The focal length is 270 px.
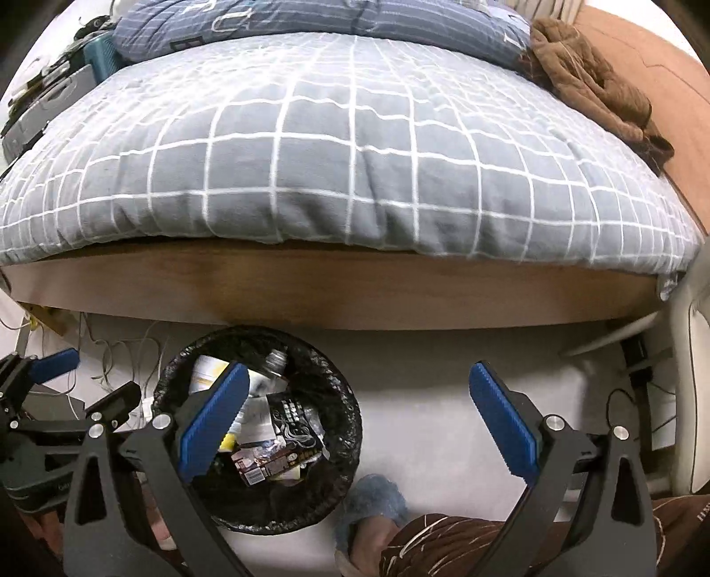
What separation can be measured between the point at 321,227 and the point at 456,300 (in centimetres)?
19.6

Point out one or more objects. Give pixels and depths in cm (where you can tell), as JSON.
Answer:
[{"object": "dark blue striped pillow", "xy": [310, 22]}, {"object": "white grid", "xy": [337, 147], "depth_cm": 15.6}, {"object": "rumpled brown garment", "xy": [590, 84]}]

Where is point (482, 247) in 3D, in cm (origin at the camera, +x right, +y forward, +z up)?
(9.2, 19.3, 3.2)

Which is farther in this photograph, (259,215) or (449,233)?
(449,233)

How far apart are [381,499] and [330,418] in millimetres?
241

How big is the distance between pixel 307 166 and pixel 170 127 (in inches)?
4.83

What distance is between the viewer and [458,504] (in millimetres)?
446

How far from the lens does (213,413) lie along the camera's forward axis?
0.076 metres

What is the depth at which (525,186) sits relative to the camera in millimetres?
173

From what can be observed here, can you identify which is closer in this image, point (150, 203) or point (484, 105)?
point (150, 203)

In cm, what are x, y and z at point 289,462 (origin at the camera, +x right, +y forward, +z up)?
(-12.0, 38.0, -28.8)

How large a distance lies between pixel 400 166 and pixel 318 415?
1.210 feet

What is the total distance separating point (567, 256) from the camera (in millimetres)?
196

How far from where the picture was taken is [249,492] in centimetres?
31.0

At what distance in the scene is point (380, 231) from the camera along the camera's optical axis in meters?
0.180

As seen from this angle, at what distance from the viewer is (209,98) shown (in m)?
0.163

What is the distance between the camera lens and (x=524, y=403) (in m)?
0.075
